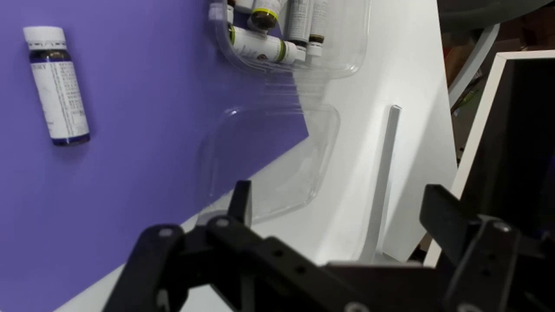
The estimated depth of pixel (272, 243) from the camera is 10 cm.
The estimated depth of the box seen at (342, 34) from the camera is 41 cm.
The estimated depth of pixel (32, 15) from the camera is 21 cm.
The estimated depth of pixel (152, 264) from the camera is 9 cm.
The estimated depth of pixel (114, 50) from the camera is 25 cm.
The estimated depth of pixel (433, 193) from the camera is 15 cm.
